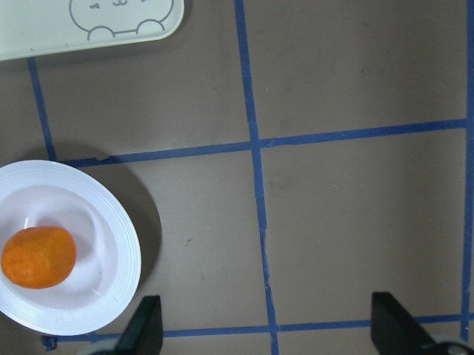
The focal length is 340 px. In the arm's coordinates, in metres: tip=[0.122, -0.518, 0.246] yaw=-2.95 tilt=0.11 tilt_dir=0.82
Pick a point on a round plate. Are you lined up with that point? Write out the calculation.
Round plate: at (43, 192)
Spot straight below the gripper: (267, 193)
Offset right in the image ~ -0.267 m
Offset up in the image ~ 0.005 m
Image right, in the arm's axes = (cos(yaw), sin(yaw)) = (cos(-2.95), sin(-2.95)) = (-0.982, -0.190)
Image up, in the arm's axes = (-sin(yaw), cos(yaw)) = (0.190, -0.982)
Move = offset right * image right + offset up * image up = -0.267 * (-0.982, -0.190) + 0.005 * (0.190, -0.982) = (0.263, 0.046) m
Goal = tip + move = (0.122, -0.518) + (0.263, 0.046) = (0.385, -0.472) m
Length of the move = sqrt(0.263**2 + 0.046**2) = 0.267 m
Lined up (within 0.02 m)? 0.267 >= 0.02, so no
